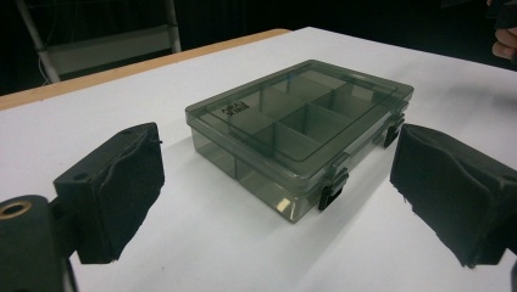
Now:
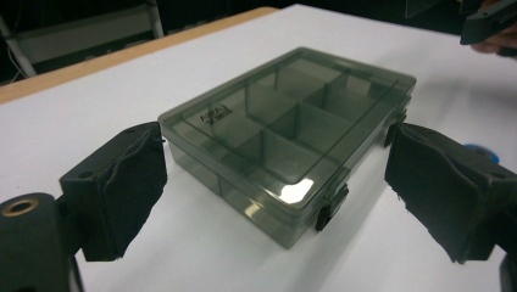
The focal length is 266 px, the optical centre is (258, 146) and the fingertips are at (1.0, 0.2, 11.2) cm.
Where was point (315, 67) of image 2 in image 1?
[323, 77]
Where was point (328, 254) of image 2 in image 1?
[329, 230]
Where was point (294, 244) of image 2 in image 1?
[299, 219]
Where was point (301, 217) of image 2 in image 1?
[306, 187]
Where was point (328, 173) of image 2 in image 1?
[330, 155]
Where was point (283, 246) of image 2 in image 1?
[289, 220]
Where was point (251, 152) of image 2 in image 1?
[265, 138]
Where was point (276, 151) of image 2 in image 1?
[285, 138]
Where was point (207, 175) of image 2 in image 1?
[225, 160]
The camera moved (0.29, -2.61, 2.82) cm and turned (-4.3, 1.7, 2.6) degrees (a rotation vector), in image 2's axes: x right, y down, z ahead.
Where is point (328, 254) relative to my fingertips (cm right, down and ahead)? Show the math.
Match in image 1: (329, 230)
Lens distortion: small
Corrected for the turn = (329, 230) rotated by (4.3, -1.7, -2.6) degrees = (322, 205)
Shift in y = 205 − 254 = -49 px
Pixels from centre = 205 − 146 = 59 px
Depth = (focal length × move down − pixels from centre × move ahead) / shift = (266 × (-2.61) − 59 × 2.82) / (-49) = (-694.26 − 166.38) / (-49) = -860.64 / (-49) = 17.6 cm
Right of the camera ≈ 4.7 cm
Down from the camera ≈ 7.3 cm
From the fingertips = (right, down, depth) − fingertips = (4.7, 7.3, 17.6) − (1.0, 0.2, 11.2) = (3.7, 7.1, 6.4) cm
Between the fingers? no
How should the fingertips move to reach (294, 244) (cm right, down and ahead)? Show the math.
Match in image 1: (299, 219)
Lens distortion: small
Corrected for the turn = (299, 219) rotated by (4.3, -1.7, -2.6) degrees = (293, 196)
Shift in y = 196 − 244 = -48 px
Pixels from centre = 196 − 146 = 50 px
Depth = (focal length × move down − pixels from centre × move ahead) / shift = (266 × (-2.61) − 50 × 2.82) / (-48) = (-694.26 − 141) / (-48) = -835.26 / (-48) = 17.4 cm
Right of the camera = (x − centre x) × depth / focal length = (294 − 258) × 17.4 / 266 = 2.4 cm
Down from the camera = (y − centre y) × depth / focal length = (244 − 146) × 17.4 / 266 = 6.4 cm
From the fingertips = (right, down, depth) − fingertips = (2.4, 6.4, 17.4) − (1.0, 0.2, 11.2) = (1.4, 6.2, 6.2) cm
Between the fingers? no
